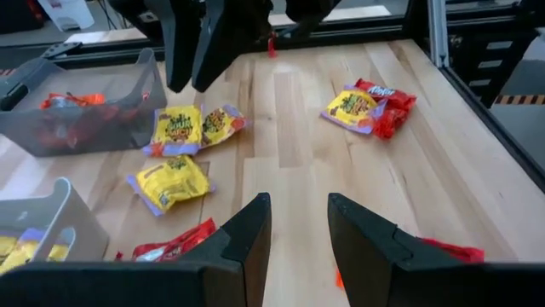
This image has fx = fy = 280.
Suppose two copies of the red candy packet at (x=152, y=251) slid sideways at the same speed in opposite directions. Which way, right or left, is the one that exits the photo last going? right
Suppose a robot drags the yellow packet at (x=173, y=182) a little to the left. Relative to the image, is that toward the centre or away from the centre? away from the centre
If objects in the photo were listed from top to bottom, which of the red candy packet at (x=152, y=251) or the yellow packet at (x=173, y=182) would come later? the red candy packet
